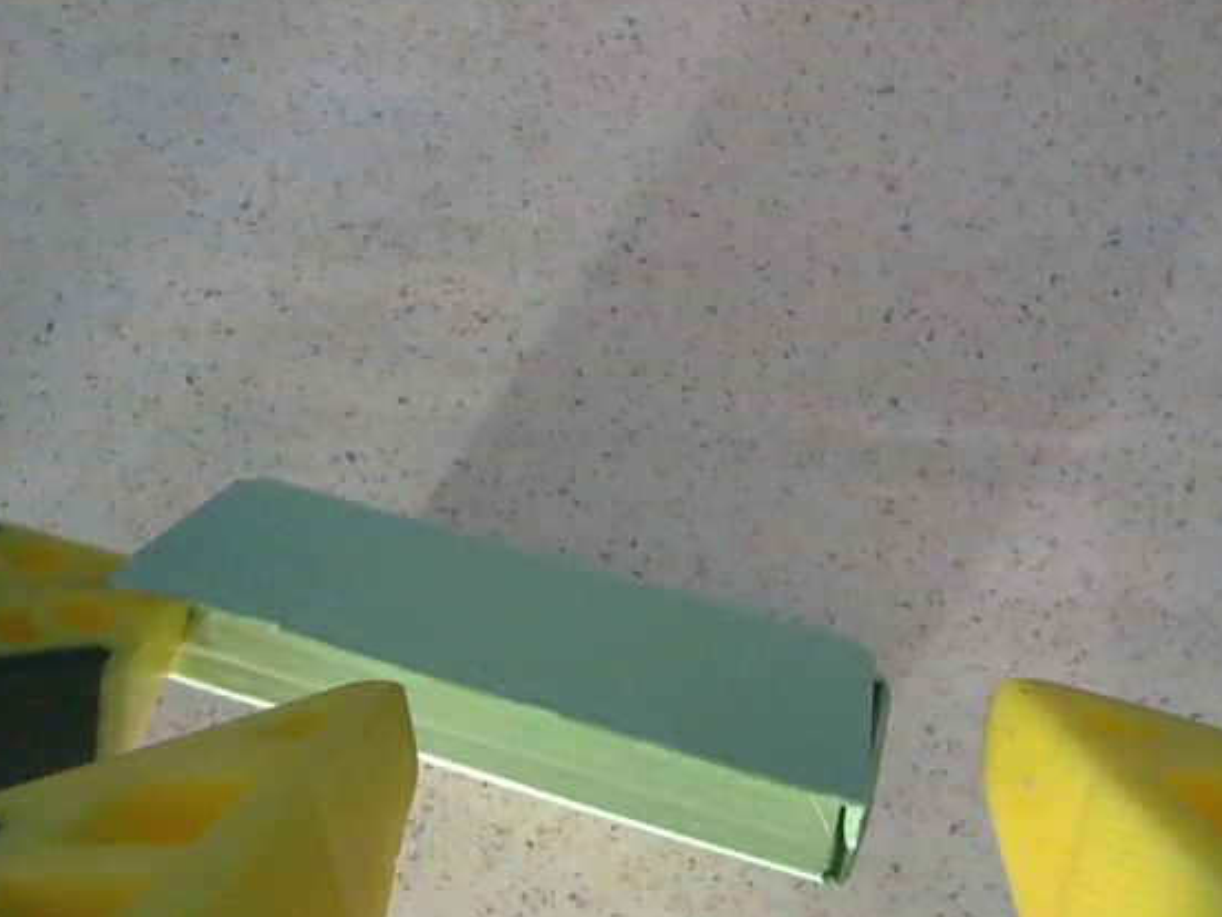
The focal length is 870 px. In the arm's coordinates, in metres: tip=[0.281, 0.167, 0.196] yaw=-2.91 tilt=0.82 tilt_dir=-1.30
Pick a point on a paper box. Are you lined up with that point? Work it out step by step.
Paper box: pixel (547, 647)
Where the gripper would land, going straight down: (714, 726)
Error right in the picture ≈ -0.031 m
Error up in the picture ≈ 0.015 m
Picture right, in the arm's axes = (cos(yaw), sin(yaw)) = (cos(-2.91), sin(-2.91)) = (-0.973, -0.230)
Picture up, in the arm's axes = (-sin(yaw), cos(yaw)) = (0.230, -0.973)
Move = error right · picture right + error up · picture up = -0.031 · (-0.973, -0.230) + 0.015 · (0.230, -0.973) = (0.034, -0.007) m
Target = tip + move = (0.281, 0.167) + (0.034, -0.007) = (0.315, 0.160) m
Length of the move = √(0.034² + (-0.007)²) = 0.035 m
Lined up (within 0.02 m)? 0.035 ≥ 0.02, so no
